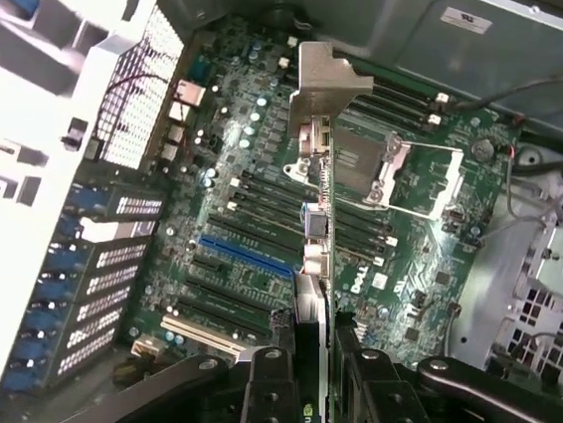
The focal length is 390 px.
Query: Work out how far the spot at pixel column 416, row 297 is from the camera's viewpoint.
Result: Roughly 35.3 centimetres.
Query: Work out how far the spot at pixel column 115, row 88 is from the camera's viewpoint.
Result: Roughly 24.6 centimetres.
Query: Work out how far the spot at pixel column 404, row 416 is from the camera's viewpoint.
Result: Roughly 7.7 centimetres.
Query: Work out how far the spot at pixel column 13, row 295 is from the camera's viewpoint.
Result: Roughly 21.9 centimetres.
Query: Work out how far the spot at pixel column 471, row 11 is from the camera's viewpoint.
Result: Roughly 23.7 centimetres.
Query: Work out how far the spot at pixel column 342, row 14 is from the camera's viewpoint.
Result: Roughly 30.3 centimetres.
